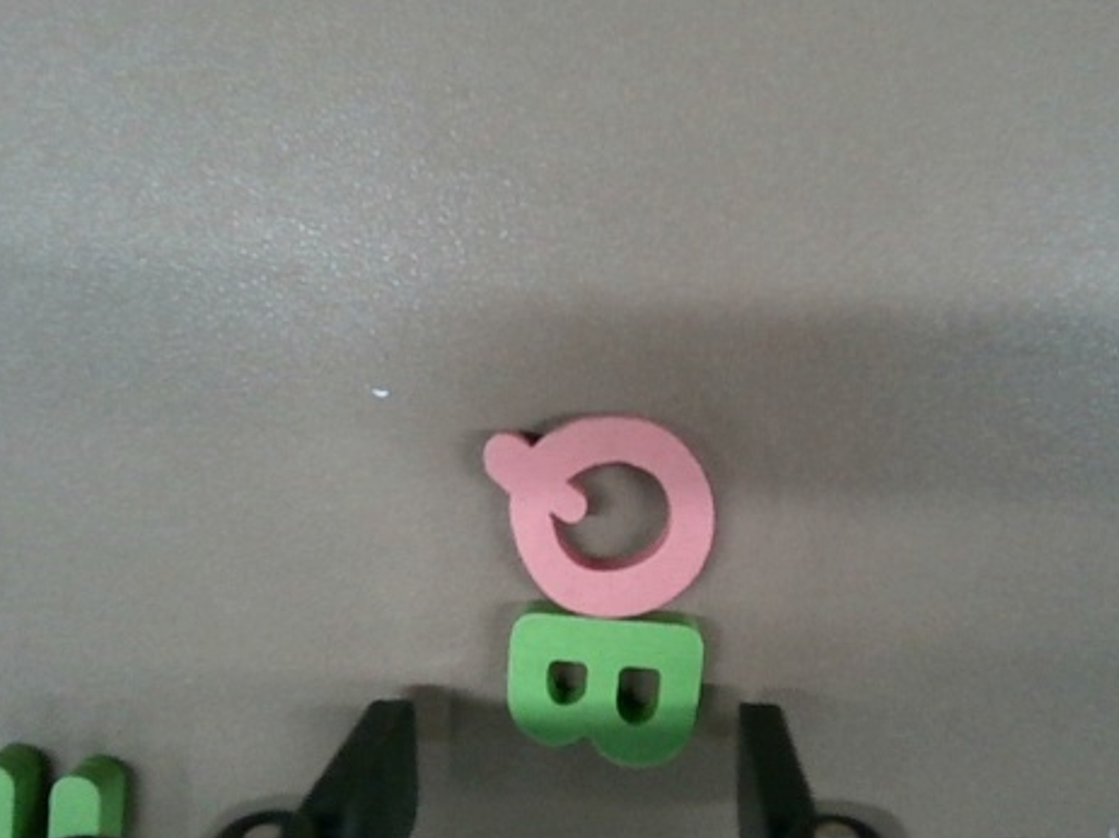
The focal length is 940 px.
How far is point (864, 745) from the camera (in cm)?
16.2
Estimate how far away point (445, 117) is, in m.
0.149
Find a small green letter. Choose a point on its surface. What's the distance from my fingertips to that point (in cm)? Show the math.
Where the fingertips would meet: at (572, 782), depth ~ 16.4 cm
Small green letter: at (605, 682), depth ~ 15.3 cm
Ahead = object depth - fingertip depth = 15.3 - 16.4 = -1.1 cm
Right of the fingertips ~ 0.6 cm
Down from the fingertips ~ -2.1 cm
Distance = sqrt(ahead**2 + right**2 + down**2) = sqrt((-1.1)**2 + 0.6**2 + (-2.1)**2) = 2.4 cm
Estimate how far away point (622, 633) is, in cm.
15.2
